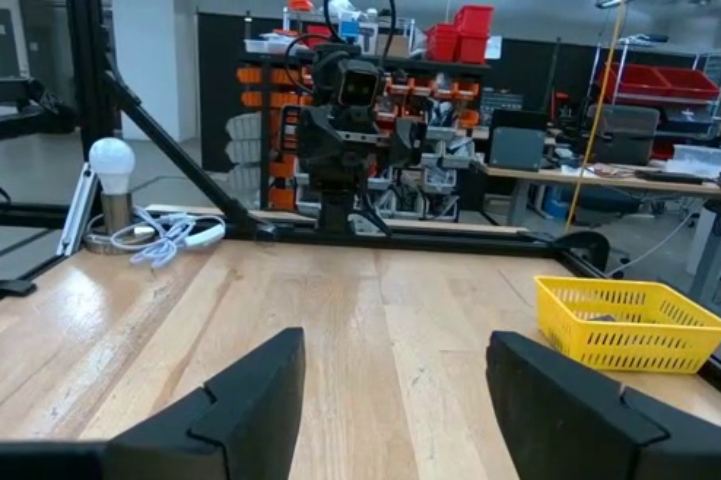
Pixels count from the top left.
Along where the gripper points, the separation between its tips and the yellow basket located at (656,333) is 0.280m.
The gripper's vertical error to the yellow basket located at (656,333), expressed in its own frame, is 0.151m down.
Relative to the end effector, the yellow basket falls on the right.
